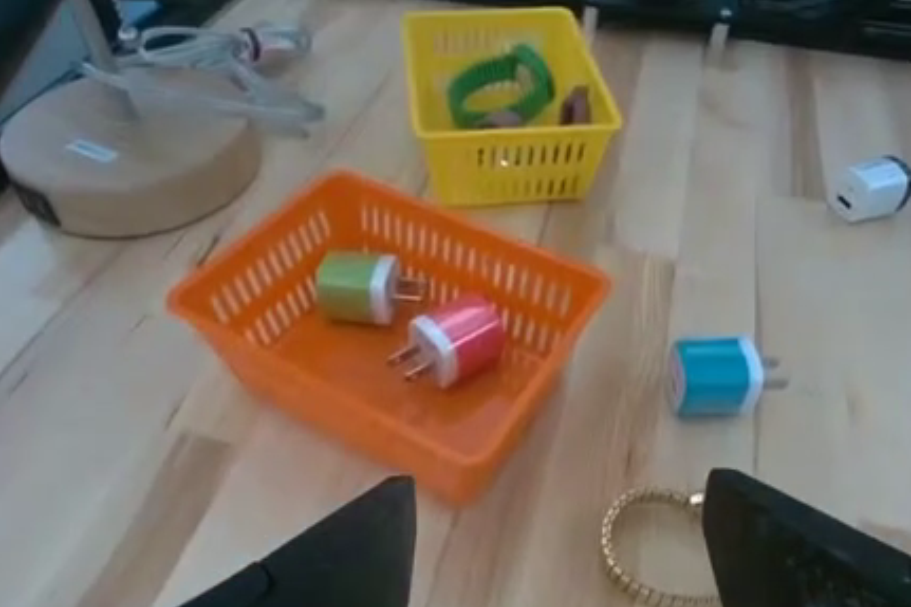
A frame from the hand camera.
Q1. Is it the orange bin seen at 381,223 or the yellow bin seen at 531,163 that is farther from the gripper's fingertips?
A1. The yellow bin

Q2. From the red charger, is the gripper toward the left or right edge of the image?
A2. Right

Q3. Which way does the yellow bin seen at 531,163 have to go in the picture to reach the red charger? Up or down?
A3. Down

